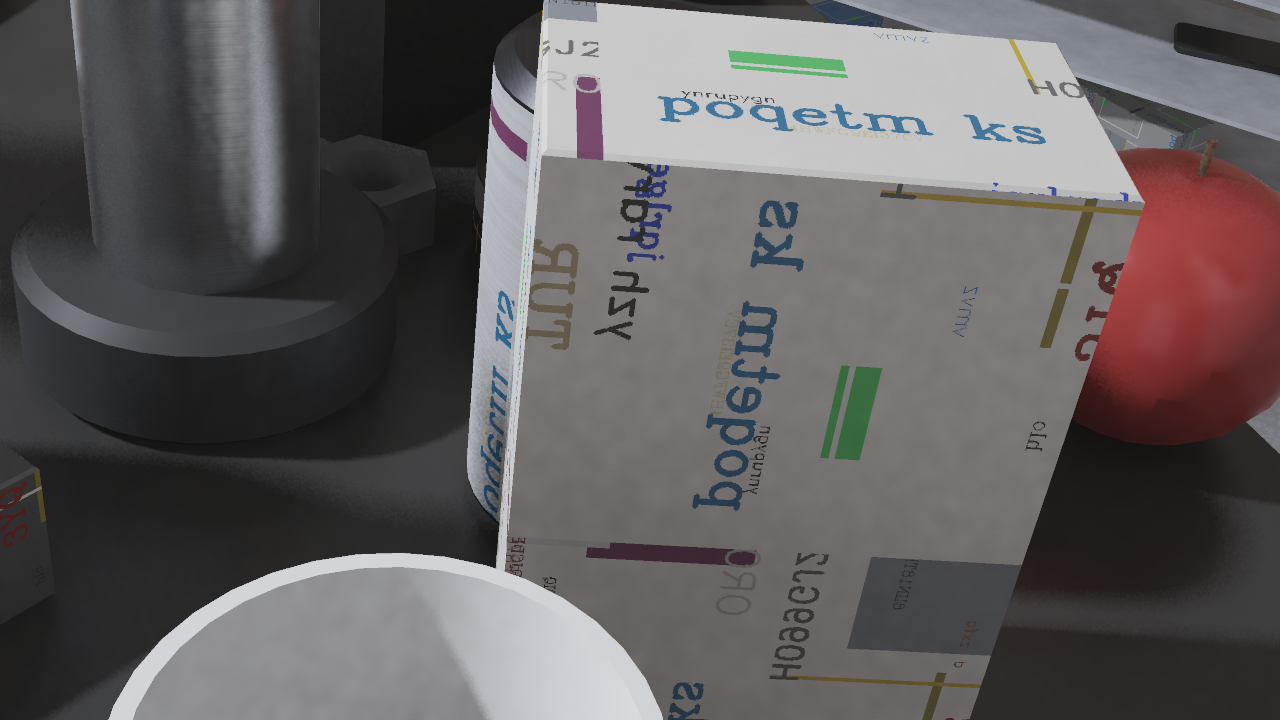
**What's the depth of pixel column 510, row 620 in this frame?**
24.5 cm.

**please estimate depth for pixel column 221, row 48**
37.8 cm.

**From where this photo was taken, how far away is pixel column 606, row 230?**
26.4 cm.

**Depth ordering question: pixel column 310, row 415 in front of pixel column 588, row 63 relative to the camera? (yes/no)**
No.

